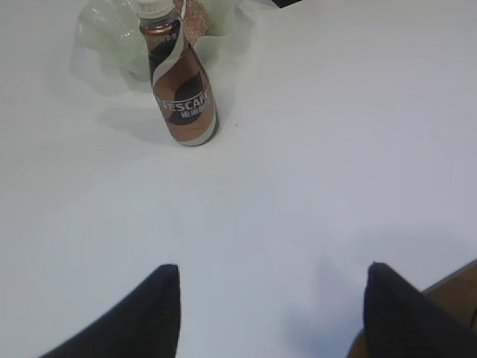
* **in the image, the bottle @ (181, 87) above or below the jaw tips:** above
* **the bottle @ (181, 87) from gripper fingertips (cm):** 31
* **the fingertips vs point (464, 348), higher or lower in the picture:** higher
